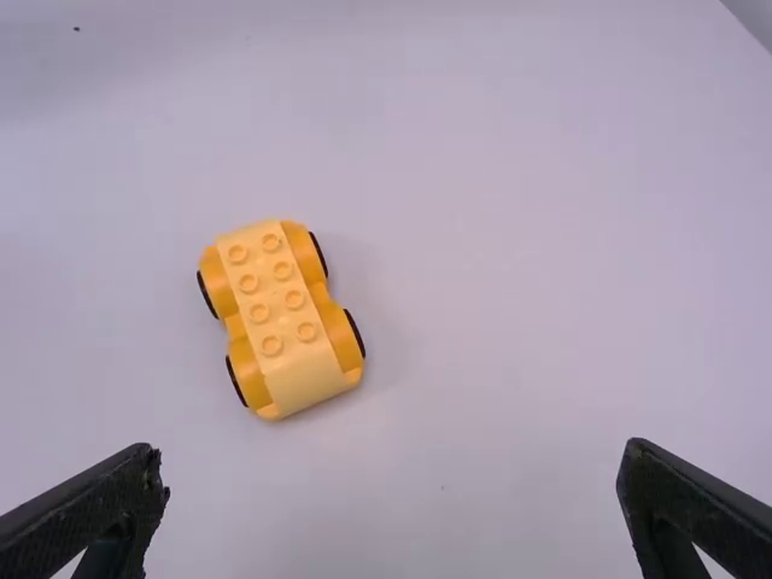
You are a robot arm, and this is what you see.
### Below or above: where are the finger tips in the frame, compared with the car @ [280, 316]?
below

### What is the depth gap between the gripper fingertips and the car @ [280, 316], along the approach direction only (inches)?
4 inches

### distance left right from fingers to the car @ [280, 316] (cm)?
5 centimeters to the left

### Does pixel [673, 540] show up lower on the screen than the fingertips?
yes

